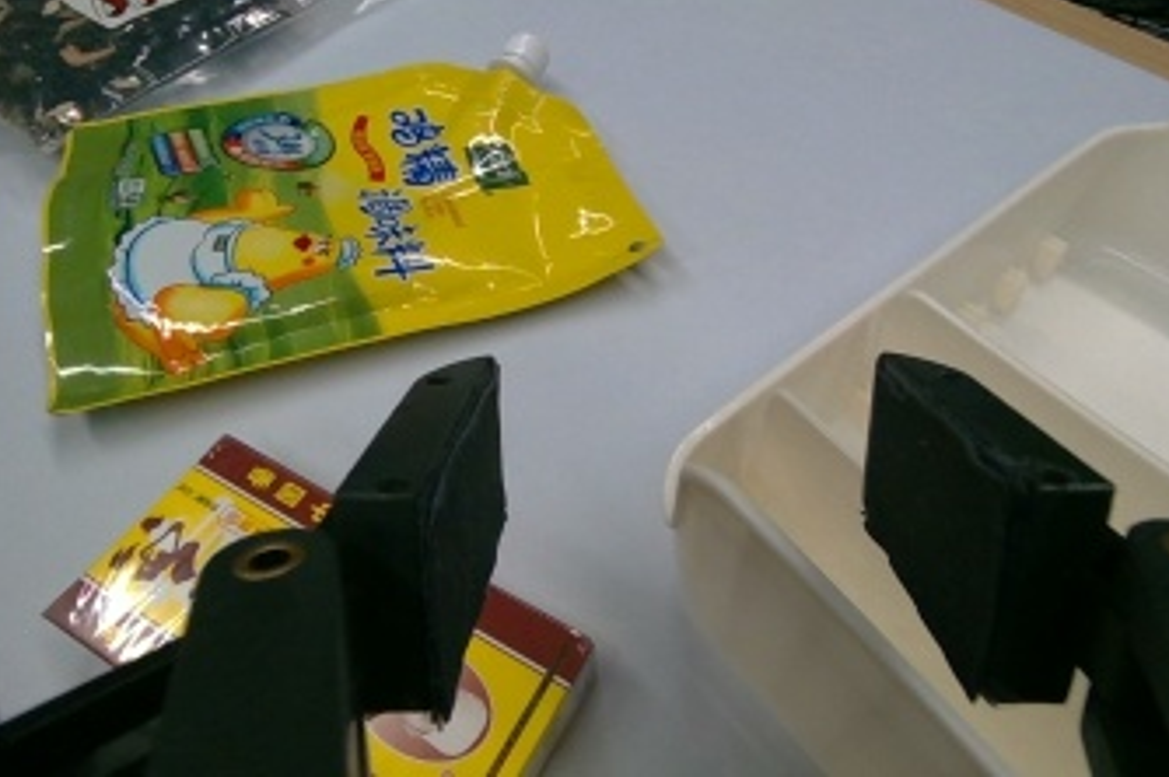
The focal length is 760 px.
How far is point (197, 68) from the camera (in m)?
0.356
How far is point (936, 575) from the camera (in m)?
0.082
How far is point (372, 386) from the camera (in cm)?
25.1
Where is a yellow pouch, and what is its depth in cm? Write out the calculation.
Position in the image: (337, 218)
Opposite edges: (45, 275), (611, 162)
Apparent size = √((611 − 45)² + (275 − 162)²) = 577 px
Real size ≈ 20.2 cm
Depth = focal length × real size ÷ apparent size = 760 × 20.2 ÷ 577 = 26.6 cm
